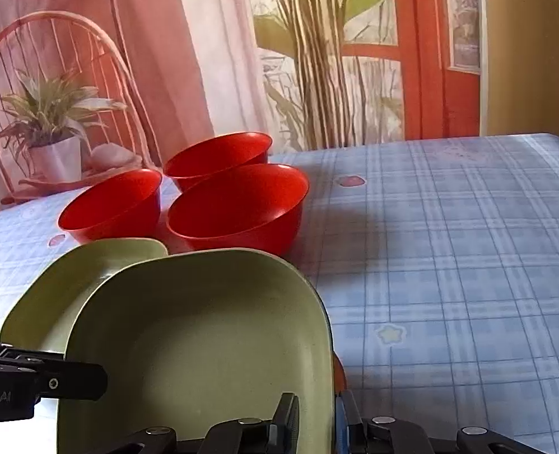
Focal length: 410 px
the table at pixel 503,276 depth: 27 centimetres.
the square green plate at pixel 201,338 depth: 19 centimetres.
the spot at 488,9 depth: 45 centimetres.
the printed backdrop at pixel 167,24 depth: 56 centimetres.
